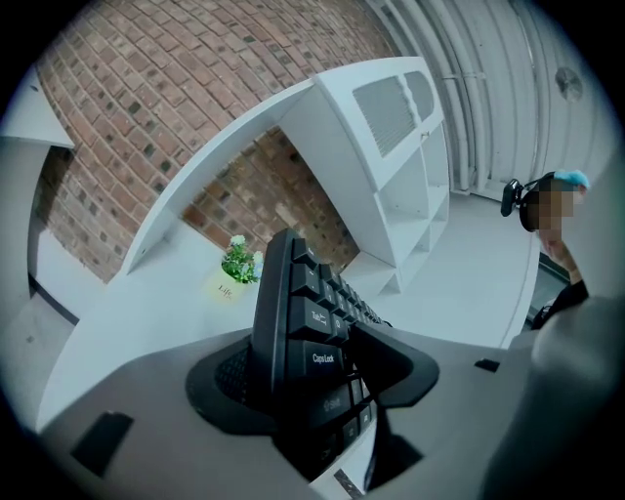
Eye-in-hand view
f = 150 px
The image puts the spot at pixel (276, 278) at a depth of 0.09 m.
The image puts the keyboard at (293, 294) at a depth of 0.09 m.
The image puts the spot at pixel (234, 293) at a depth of 0.38 m.
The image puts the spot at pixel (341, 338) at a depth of 0.09 m.
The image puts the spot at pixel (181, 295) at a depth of 0.26 m.
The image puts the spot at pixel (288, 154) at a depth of 0.50 m.
